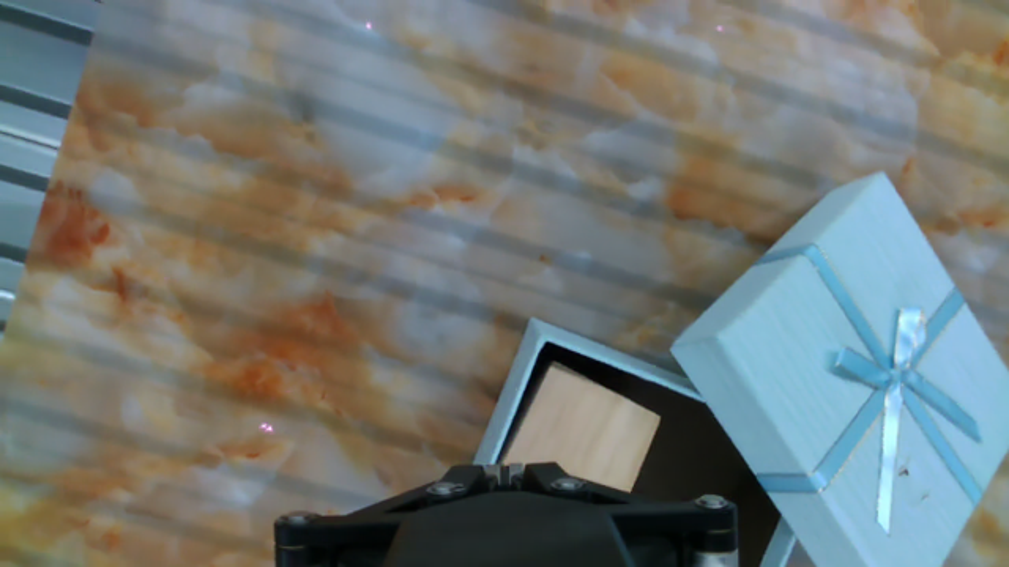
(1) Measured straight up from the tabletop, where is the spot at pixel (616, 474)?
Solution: Its height is 0.067 m.
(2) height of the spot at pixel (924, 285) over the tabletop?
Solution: Its height is 0.040 m.
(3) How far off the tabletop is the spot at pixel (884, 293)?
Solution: It's 0.054 m up.
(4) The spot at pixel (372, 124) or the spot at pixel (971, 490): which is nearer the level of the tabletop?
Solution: It's the spot at pixel (372, 124).
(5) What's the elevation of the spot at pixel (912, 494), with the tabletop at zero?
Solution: It's 0.078 m up.
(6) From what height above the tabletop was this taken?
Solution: The camera is at 0.384 m.
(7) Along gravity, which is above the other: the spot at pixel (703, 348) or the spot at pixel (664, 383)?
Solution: It's the spot at pixel (703, 348).
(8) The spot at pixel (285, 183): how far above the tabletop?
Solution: Its height is 0.000 m.
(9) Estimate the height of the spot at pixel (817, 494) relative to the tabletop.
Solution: Its height is 0.098 m.
